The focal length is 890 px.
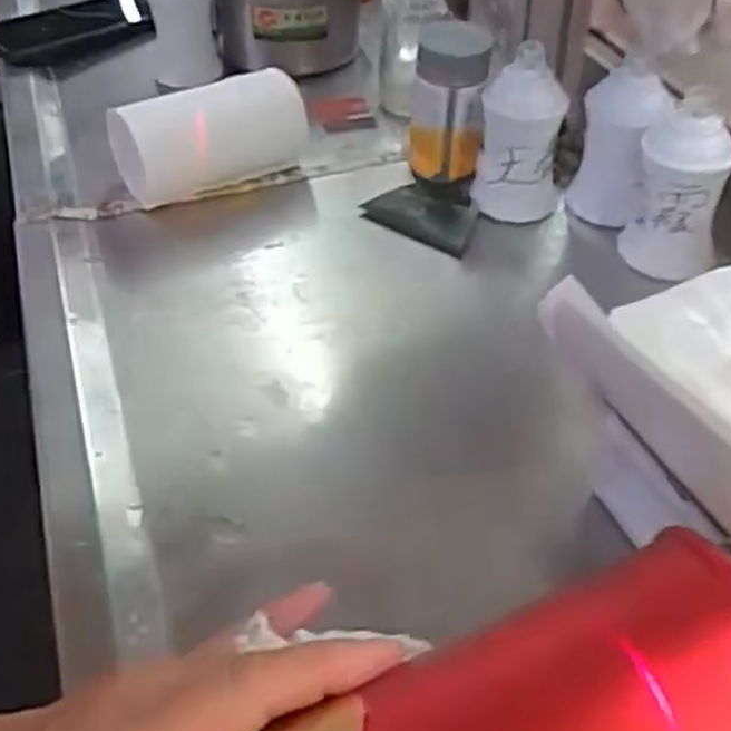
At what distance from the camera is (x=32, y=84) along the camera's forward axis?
75.7 cm

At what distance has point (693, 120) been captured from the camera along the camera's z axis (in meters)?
0.514

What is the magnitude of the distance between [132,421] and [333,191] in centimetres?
24.7

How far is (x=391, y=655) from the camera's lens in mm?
270

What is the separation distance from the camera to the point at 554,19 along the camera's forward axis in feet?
2.018

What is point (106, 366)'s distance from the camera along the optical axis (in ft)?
1.651

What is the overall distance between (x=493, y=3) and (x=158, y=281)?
358 millimetres

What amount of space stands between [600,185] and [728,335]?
0.203 meters

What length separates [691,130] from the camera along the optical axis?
1.687 ft

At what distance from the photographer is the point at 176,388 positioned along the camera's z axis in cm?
49.8

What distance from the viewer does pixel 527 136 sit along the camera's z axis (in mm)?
575

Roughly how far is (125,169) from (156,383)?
0.651 ft

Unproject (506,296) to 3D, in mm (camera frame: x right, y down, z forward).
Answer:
(95, -48, 604)

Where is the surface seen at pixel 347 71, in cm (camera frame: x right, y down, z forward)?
(-1.7, -27.2, 79.4)

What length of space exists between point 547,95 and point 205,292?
25.5 centimetres

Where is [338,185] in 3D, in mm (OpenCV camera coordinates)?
(-20, -133, 644)

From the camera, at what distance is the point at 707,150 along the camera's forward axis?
51.3 cm
